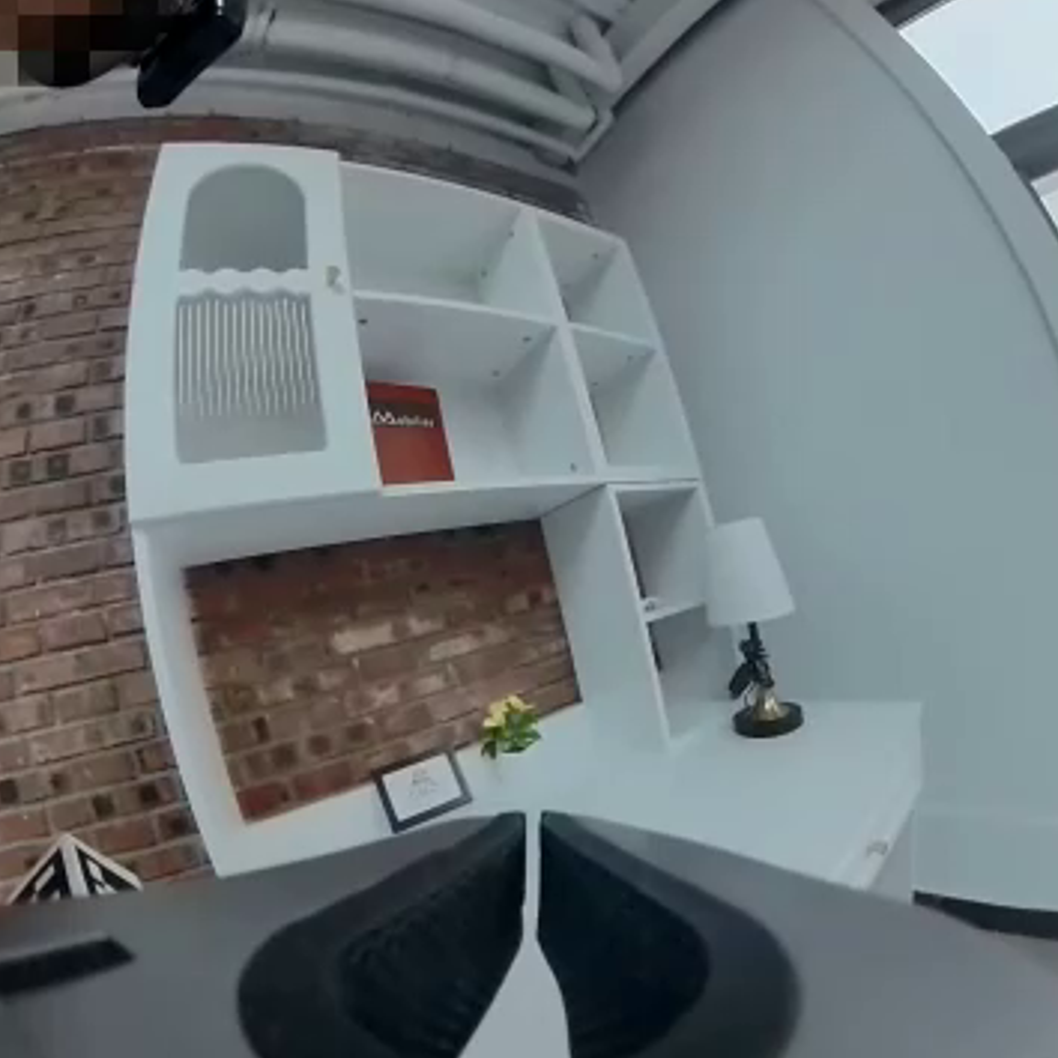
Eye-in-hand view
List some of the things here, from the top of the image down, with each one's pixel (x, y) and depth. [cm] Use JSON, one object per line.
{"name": "white cabinet", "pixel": [273, 285], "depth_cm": 51.0}
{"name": "red book", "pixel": [410, 437], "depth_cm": 79.3}
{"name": "white table lamp", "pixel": [748, 587], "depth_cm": 74.5}
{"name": "picture frame", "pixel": [425, 787], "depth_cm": 76.0}

